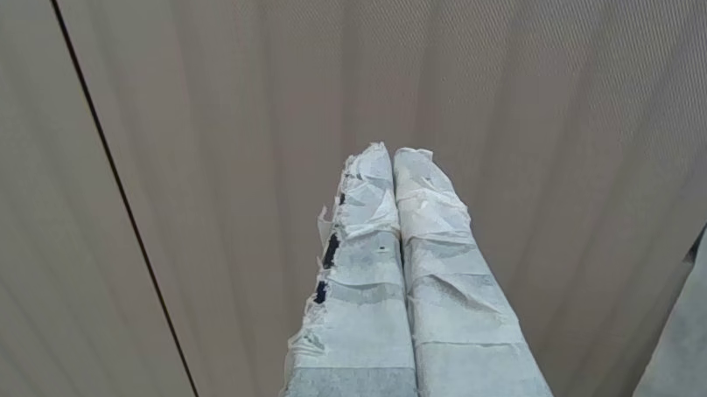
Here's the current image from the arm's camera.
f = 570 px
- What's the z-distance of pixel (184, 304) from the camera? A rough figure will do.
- Somewhere near 47 cm.
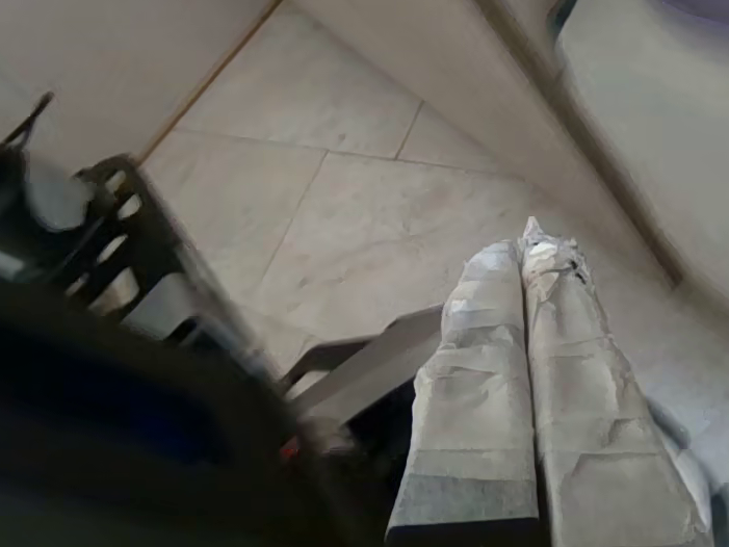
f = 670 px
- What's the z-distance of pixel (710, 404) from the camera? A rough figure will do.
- Somewhere near 67 cm.
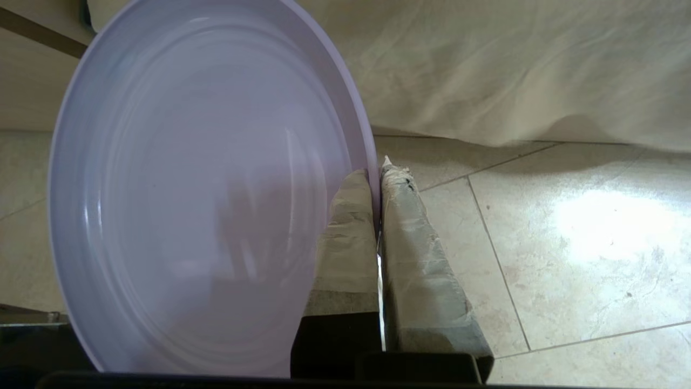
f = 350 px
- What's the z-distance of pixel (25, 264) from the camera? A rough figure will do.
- Somewhere near 106 cm.
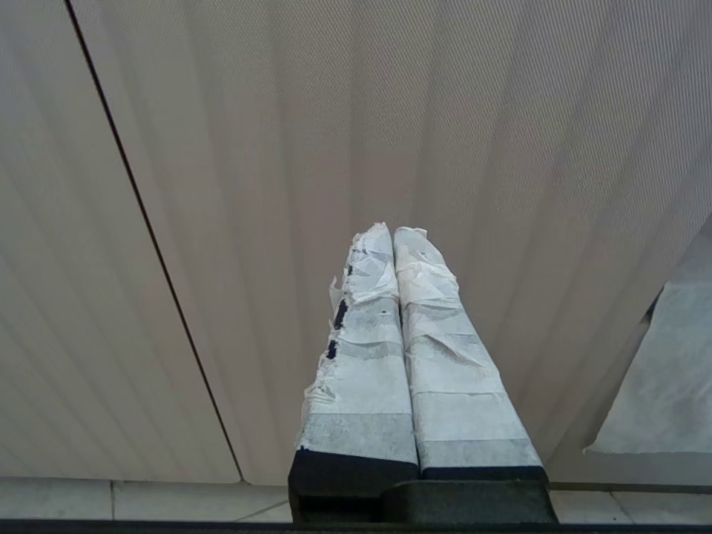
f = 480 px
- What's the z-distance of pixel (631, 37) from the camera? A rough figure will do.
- Somewhere near 26 cm.
